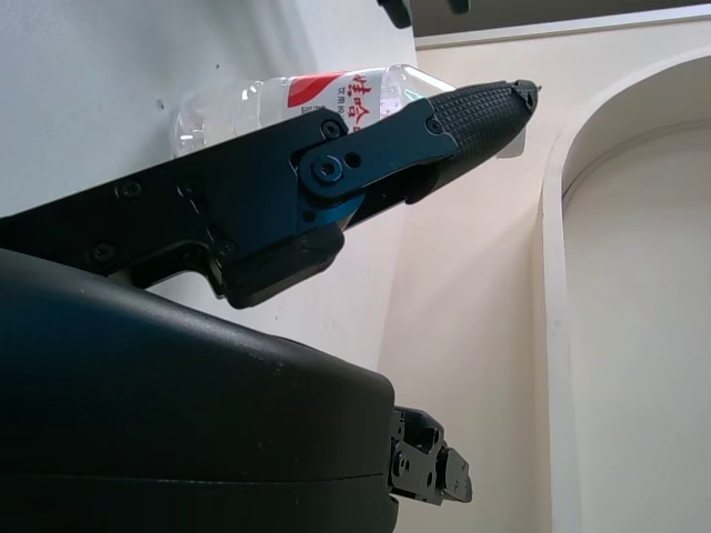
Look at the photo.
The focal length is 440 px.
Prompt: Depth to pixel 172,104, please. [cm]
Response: 21.7 centimetres.

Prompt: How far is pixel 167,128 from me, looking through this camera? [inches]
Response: 8.5 inches.

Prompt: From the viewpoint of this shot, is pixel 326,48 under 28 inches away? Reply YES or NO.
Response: YES.

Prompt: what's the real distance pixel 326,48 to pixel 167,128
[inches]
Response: 9.6 inches.

